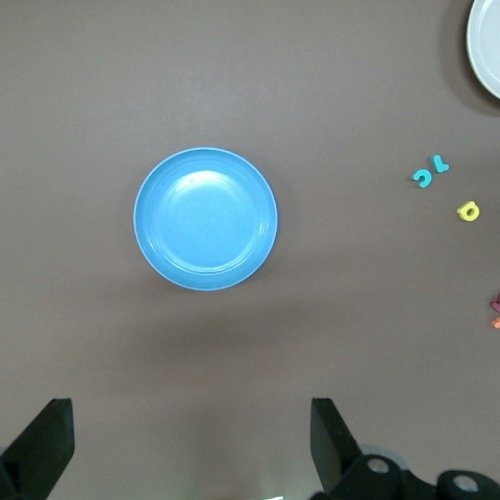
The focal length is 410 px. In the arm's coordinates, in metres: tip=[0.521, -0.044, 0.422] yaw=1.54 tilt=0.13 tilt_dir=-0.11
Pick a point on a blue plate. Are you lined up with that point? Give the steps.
Blue plate: at (205, 205)
Spot straight below the gripper: (214, 233)
Error right in the picture ~ -0.011 m
Error up in the picture ~ 0.041 m
Picture right, in the arm's axes = (cos(yaw), sin(yaw)) = (cos(1.54), sin(1.54)) = (0.031, 1.000)
Picture up, in the arm's axes = (-sin(yaw), cos(yaw)) = (-1.000, 0.031)
Move = error right * picture right + error up * picture up = -0.011 * (0.031, 1.000) + 0.041 * (-1.000, 0.031) = (-0.041, -0.010) m
Target = tip + move = (0.521, -0.044) + (-0.041, -0.010) = (0.480, -0.054) m
Distance to move = sqrt((-0.041)**2 + (-0.010)**2) = 0.042 m
Lined up (within 0.02 m)? 0.042 >= 0.02, so no
